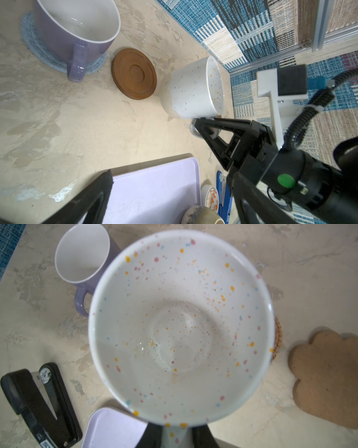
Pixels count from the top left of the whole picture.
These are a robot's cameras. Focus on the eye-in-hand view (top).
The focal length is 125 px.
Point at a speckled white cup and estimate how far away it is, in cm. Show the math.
Location: (193, 91)
Opposite edges: (185, 66), (198, 117)
Apparent size = sqrt((198 - 185)^2 + (117 - 66)^2) = 53 px
Real size ≈ 7.9 cm
Distance from the camera = focal length * real size / apparent size = 125 * 7.9 / 53 = 18.6 cm
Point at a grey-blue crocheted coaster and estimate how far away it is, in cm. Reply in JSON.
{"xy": [38, 52], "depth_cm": 17.7}
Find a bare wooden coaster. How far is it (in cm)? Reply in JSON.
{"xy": [134, 73], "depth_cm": 28.4}
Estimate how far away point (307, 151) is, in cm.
54.9
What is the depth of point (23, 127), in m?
0.160
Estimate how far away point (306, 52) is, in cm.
60.4
